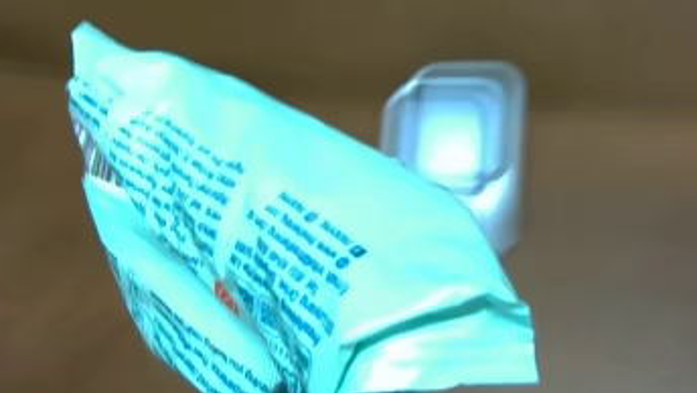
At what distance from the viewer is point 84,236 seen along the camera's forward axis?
24.25 inches

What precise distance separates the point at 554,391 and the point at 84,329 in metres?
0.381

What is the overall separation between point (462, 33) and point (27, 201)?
0.459 m

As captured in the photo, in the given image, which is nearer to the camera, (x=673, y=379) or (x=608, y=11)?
(x=673, y=379)

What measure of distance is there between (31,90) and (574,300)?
635 mm

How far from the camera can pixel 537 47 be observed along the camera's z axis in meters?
0.546

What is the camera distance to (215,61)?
67.4 centimetres

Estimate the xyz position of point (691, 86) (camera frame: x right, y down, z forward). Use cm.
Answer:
(28.0, -9.0, 53.9)

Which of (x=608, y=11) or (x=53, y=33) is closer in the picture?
(x=608, y=11)

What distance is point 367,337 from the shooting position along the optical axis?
0.281ft

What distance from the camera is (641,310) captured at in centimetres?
45.8

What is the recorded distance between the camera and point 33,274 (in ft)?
1.990

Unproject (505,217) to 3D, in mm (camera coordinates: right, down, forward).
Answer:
(114, 15, 482)

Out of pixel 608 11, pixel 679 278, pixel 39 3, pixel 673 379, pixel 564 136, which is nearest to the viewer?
pixel 673 379

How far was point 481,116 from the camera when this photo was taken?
481 millimetres

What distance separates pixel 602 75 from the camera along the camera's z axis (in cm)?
55.4

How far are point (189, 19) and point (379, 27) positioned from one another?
7.56 inches

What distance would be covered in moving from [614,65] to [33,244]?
0.551m

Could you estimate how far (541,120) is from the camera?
0.561 m

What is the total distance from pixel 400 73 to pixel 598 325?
0.285 m

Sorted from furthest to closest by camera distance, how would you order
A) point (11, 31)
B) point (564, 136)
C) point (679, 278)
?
1. point (11, 31)
2. point (564, 136)
3. point (679, 278)

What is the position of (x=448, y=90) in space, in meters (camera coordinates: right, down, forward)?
(0.075, -0.080, 0.493)
